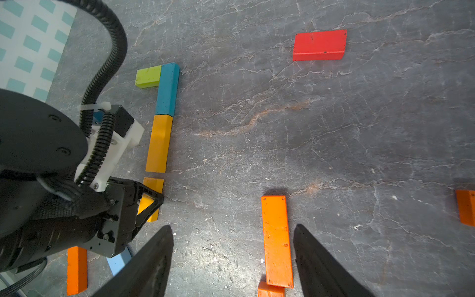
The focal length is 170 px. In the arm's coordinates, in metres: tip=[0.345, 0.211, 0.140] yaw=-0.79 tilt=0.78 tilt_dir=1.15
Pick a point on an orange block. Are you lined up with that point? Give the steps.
Orange block: pixel (276, 239)
Where the gripper would land if it went straight down: (265, 213)
Offset right in the image: about 0.011 m
Offset up in the image: about -0.026 m
Image right, in the arm's axes = (cos(yaw), sin(yaw)) = (cos(-0.79), sin(-0.79)) = (0.704, -0.710)
Image up, in the arm's axes = (-sin(yaw), cos(yaw)) = (0.710, 0.704)
Move = offset right * image right + offset up * image up = 0.011 * (0.704, -0.710) + (-0.026) * (0.710, 0.704) = (-0.011, -0.026) m
Goal = tip + move = (0.345, 0.211) + (-0.011, -0.026) = (0.334, 0.185) m
Length of the move = sqrt((-0.011)^2 + (-0.026)^2) = 0.028 m
Lined up (within 0.02 m)? 0.028 >= 0.02, so no
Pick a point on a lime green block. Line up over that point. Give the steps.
Lime green block: pixel (148, 76)
Where the gripper would land if it went straight down: (265, 213)
Offset right in the image: about -0.207 m
Offset up in the image: about 0.215 m
Image right, in the arm's axes = (cos(yaw), sin(yaw)) = (cos(-0.79), sin(-0.79)) = (0.704, -0.710)
Image up, in the arm's axes = (-sin(yaw), cos(yaw)) = (0.710, 0.704)
Move = offset right * image right + offset up * image up = -0.207 * (0.704, -0.710) + 0.215 * (0.710, 0.704) = (0.007, 0.298) m
Goal = tip + move = (0.345, 0.211) + (0.007, 0.298) = (0.352, 0.509) m
Length of the move = sqrt(0.007^2 + 0.298^2) = 0.298 m
Lined up before the move (within 0.02 m)? 0.298 >= 0.02, so no
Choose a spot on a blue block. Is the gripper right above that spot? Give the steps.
Blue block: pixel (167, 88)
Where the gripper would land if it went straight down: (265, 213)
Offset right in the image: about -0.161 m
Offset up in the image: about 0.183 m
Image right, in the arm's axes = (cos(yaw), sin(yaw)) = (cos(-0.79), sin(-0.79)) = (0.704, -0.710)
Image up, in the arm's axes = (-sin(yaw), cos(yaw)) = (0.710, 0.704)
Move = offset right * image right + offset up * image up = -0.161 * (0.704, -0.710) + 0.183 * (0.710, 0.704) = (0.017, 0.243) m
Goal = tip + move = (0.345, 0.211) + (0.017, 0.243) = (0.362, 0.454) m
Length of the move = sqrt(0.017^2 + 0.243^2) = 0.244 m
Lined up (within 0.02 m)? 0.244 >= 0.02, so no
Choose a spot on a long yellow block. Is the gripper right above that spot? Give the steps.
Long yellow block: pixel (159, 142)
Where the gripper would land if it went straight down: (265, 213)
Offset right in the image: about -0.172 m
Offset up in the image: about 0.095 m
Image right, in the arm's axes = (cos(yaw), sin(yaw)) = (cos(-0.79), sin(-0.79)) = (0.704, -0.710)
Image up, in the arm's axes = (-sin(yaw), cos(yaw)) = (0.710, 0.704)
Move = offset right * image right + offset up * image up = -0.172 * (0.704, -0.710) + 0.095 * (0.710, 0.704) = (-0.054, 0.189) m
Goal = tip + move = (0.345, 0.211) + (-0.054, 0.189) = (0.291, 0.400) m
Length of the move = sqrt((-0.054)^2 + 0.189^2) = 0.197 m
Lined up (within 0.02 m)? 0.197 >= 0.02, so no
